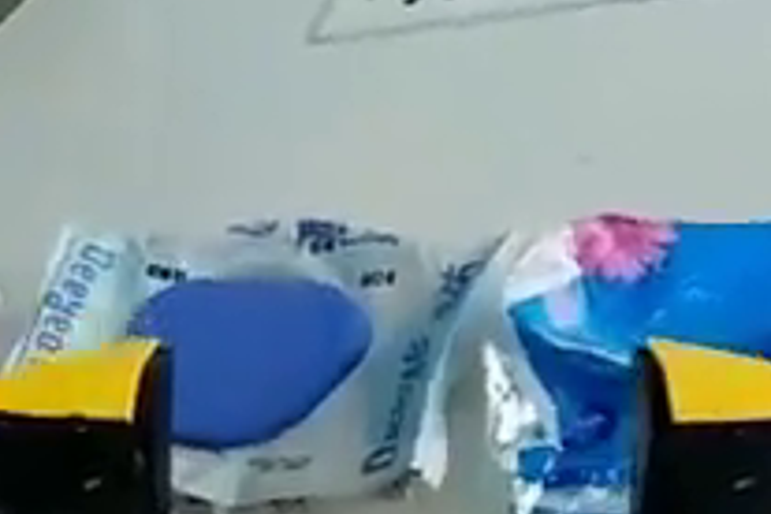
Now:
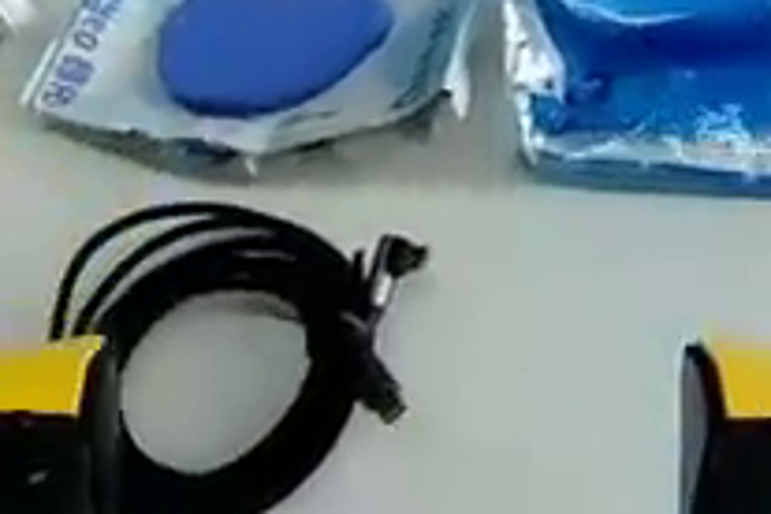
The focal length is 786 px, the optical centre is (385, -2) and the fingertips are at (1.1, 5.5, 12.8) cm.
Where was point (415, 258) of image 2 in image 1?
out of view
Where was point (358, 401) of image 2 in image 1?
out of view
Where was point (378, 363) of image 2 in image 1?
out of view
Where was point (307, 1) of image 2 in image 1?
[276, 309]
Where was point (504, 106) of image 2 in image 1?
[490, 461]
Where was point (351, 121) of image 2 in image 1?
[322, 478]
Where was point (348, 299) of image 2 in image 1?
out of view
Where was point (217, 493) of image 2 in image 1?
out of view
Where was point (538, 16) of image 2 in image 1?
[522, 358]
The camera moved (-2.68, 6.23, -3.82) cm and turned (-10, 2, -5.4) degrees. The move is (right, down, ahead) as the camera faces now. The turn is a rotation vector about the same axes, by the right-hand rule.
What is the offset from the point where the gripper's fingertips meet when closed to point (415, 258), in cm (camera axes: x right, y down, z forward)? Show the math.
Match in image 1: out of view, so can't triangulate
Estimated depth: about 21.9 cm
Right of the camera: about 0.9 cm
Down from the camera: about 7.6 cm
Offset = (right, down, depth) - fingertips = (0.9, 7.6, 21.9) - (1.1, 5.5, 12.8) = (-0.2, 2.1, 9.1) cm
Between the fingers? no
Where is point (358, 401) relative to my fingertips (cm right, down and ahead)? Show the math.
Match in image 1: out of view, so can't triangulate
Estimated depth: about 20.1 cm
Right of the camera: about -0.8 cm
Down from the camera: about 11.4 cm
Offset = (right, down, depth) - fingertips = (-0.8, 11.4, 20.1) - (1.1, 5.5, 12.8) = (-1.9, 5.9, 7.3) cm
Between the fingers? no
